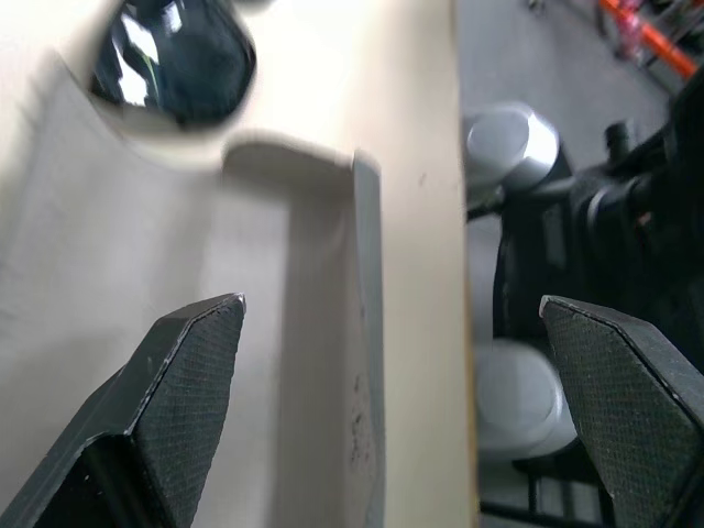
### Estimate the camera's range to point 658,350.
7.0 centimeters

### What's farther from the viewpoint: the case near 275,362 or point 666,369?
The case near 275,362

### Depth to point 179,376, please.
6.9 centimeters

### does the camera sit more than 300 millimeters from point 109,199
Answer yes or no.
No

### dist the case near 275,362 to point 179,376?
8.5 centimeters

